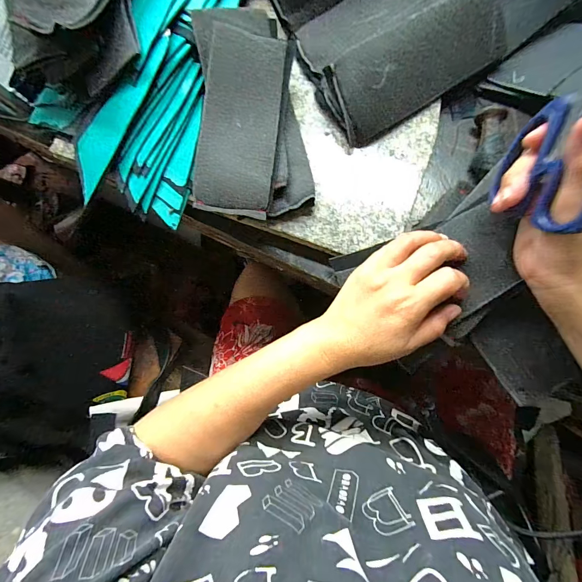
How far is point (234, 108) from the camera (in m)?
0.314
